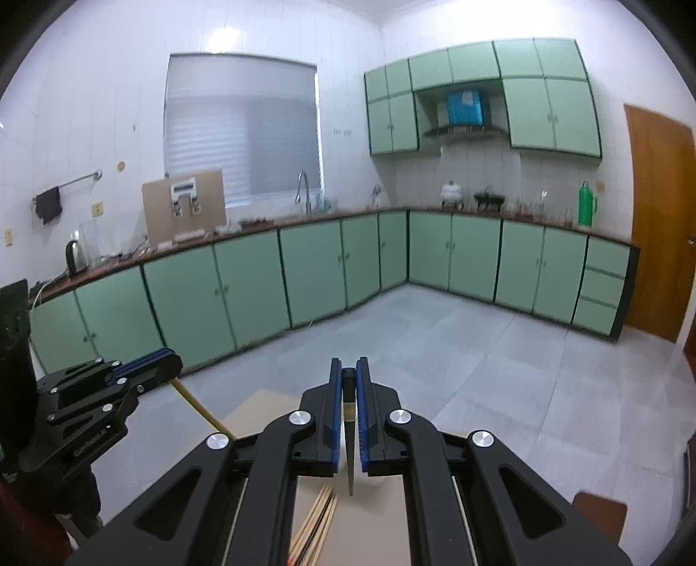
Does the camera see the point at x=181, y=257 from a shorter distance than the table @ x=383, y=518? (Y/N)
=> N.
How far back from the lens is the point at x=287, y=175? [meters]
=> 2.10
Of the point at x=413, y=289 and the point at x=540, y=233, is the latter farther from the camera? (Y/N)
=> N.
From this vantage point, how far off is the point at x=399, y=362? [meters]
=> 1.47
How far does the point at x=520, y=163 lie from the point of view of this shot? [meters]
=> 1.87
